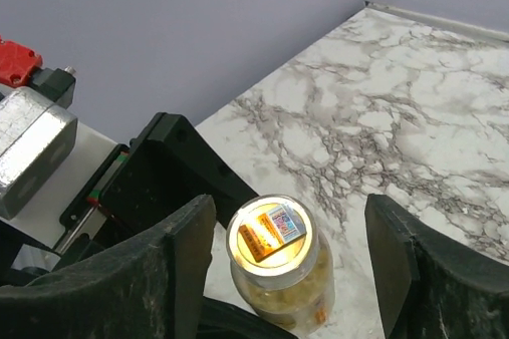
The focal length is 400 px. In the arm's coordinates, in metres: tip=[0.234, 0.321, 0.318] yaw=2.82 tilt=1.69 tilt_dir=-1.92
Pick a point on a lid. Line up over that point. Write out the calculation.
Lid: at (271, 239)
Going straight down, the gripper lands at: (306, 237)
Error right in the image: about -0.015 m
Error up in the image: about -0.001 m
Image right, in the arm's axes = (cos(yaw), sin(yaw)) = (cos(2.82), sin(2.82)) = (-0.949, 0.316)
Image up, in the arm's axes = (-sin(yaw), cos(yaw)) = (-0.316, -0.949)
Move = error right * image right + error up * image up = -0.015 * (-0.949, 0.316) + (-0.001) * (-0.316, -0.949) = (0.015, -0.004) m
Goal = tip + move = (0.234, 0.321) + (0.015, -0.004) = (0.249, 0.317) m
Distance to move = sqrt(0.015^2 + (-0.004)^2) = 0.016 m
Lined up to begin with (within 0.02 m)? 0.016 < 0.02, so yes
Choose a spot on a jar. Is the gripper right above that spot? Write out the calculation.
Jar: at (280, 256)
Going straight down, the gripper lands at: (306, 237)
Error right in the image: about -0.011 m
Error up in the image: about -0.008 m
Image right, in the arm's axes = (cos(yaw), sin(yaw)) = (cos(2.82), sin(2.82)) = (-0.949, 0.316)
Image up, in the arm's axes = (-sin(yaw), cos(yaw)) = (-0.316, -0.949)
Move = error right * image right + error up * image up = -0.011 * (-0.949, 0.316) + (-0.008) * (-0.316, -0.949) = (0.013, 0.004) m
Goal = tip + move = (0.234, 0.321) + (0.013, 0.004) = (0.247, 0.325) m
Distance to move = sqrt(0.013^2 + 0.004^2) = 0.014 m
Lined up (within 0.02 m)? 0.014 < 0.02, so yes
